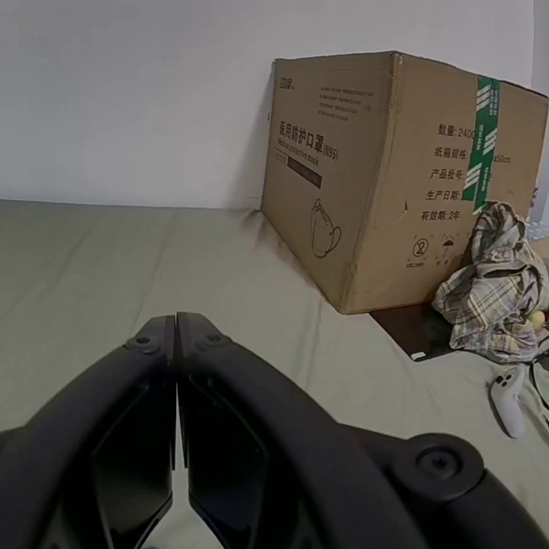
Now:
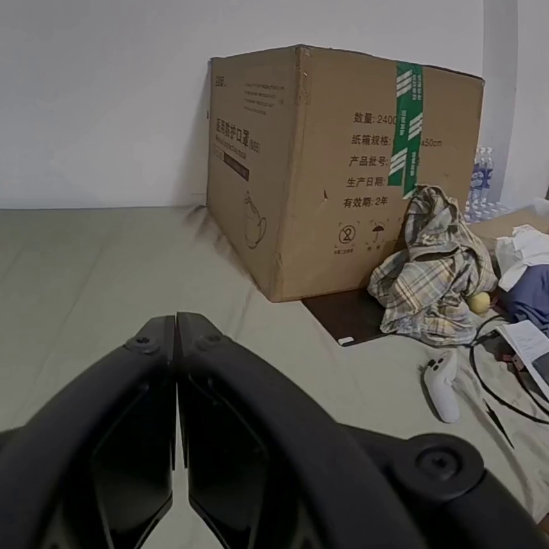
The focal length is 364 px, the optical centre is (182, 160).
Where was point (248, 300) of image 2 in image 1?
[319, 311]
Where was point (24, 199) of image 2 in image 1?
[73, 193]
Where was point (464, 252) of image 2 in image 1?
[528, 270]
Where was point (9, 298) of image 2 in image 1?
[66, 300]
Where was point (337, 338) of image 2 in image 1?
[409, 353]
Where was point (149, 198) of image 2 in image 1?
[203, 199]
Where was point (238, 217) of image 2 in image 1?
[304, 225]
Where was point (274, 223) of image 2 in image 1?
[351, 233]
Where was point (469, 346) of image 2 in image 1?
[530, 364]
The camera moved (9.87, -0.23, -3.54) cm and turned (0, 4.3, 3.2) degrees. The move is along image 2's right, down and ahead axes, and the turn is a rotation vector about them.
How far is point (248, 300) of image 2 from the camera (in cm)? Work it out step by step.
In image 1: (319, 311)
Lens distortion: too large to triangulate
Estimated depth ≈ 69.1 cm
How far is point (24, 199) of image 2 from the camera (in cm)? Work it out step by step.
In image 1: (73, 193)
Lens distortion: too large to triangulate
Estimated depth ≈ 114.6 cm
